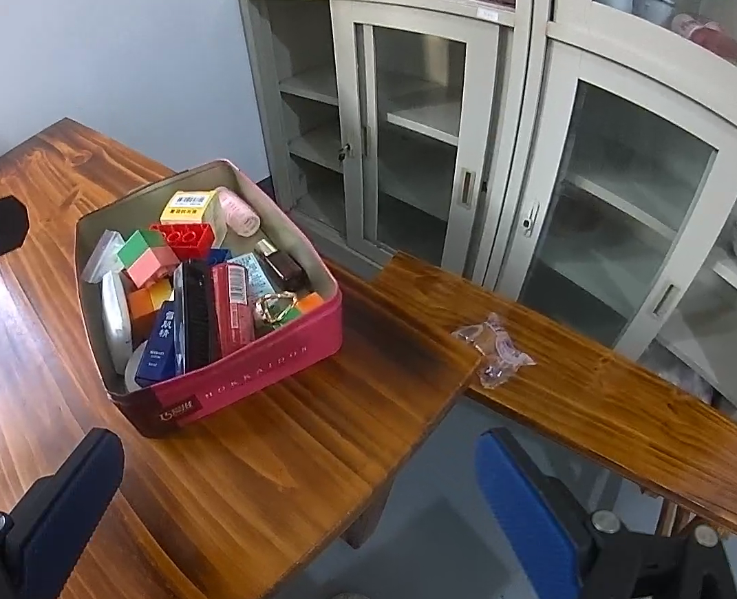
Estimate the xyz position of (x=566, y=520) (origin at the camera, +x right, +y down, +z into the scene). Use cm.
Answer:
(4.4, 4.6, 7.4)

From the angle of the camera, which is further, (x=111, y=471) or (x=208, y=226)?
(x=208, y=226)

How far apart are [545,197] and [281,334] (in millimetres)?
764

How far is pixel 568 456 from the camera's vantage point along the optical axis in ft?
3.392

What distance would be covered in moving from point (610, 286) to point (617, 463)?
0.546 metres

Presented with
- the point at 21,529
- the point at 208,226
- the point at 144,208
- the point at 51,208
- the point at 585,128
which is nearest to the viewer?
the point at 21,529

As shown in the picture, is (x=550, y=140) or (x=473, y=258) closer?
(x=550, y=140)

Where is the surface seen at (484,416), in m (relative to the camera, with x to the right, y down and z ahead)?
(0.325, 0.316, 1.107)

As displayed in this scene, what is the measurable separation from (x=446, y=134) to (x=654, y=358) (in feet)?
2.552

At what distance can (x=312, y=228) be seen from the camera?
1.551 metres

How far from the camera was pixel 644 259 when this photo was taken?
971 mm

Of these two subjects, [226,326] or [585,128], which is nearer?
[226,326]

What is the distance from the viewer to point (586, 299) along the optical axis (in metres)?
1.023

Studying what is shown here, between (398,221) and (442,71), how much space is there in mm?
510

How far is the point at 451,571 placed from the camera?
2.754 ft

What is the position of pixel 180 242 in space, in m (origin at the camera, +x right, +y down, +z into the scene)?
(-0.165, -0.052, 0.348)

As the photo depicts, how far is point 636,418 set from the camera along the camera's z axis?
0.611m

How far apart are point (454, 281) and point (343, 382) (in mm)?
533

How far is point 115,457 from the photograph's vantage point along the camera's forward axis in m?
0.091

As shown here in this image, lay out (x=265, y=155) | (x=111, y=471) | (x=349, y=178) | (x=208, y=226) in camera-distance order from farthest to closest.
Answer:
(x=265, y=155), (x=349, y=178), (x=208, y=226), (x=111, y=471)

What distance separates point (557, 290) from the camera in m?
1.072

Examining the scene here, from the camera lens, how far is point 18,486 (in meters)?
0.222

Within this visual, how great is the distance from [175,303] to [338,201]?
134.5cm
